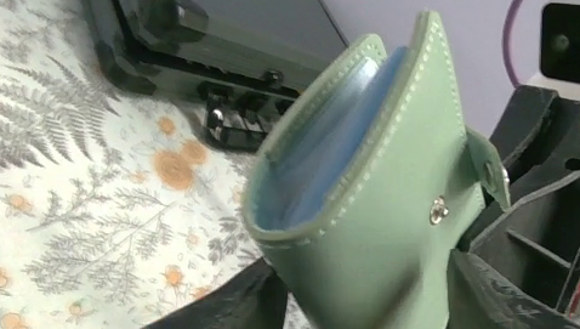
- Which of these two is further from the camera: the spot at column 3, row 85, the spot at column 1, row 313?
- The spot at column 3, row 85
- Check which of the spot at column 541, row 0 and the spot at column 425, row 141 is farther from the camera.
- The spot at column 541, row 0
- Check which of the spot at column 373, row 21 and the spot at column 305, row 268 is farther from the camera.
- The spot at column 373, row 21
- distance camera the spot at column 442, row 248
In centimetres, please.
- 15.5 centimetres
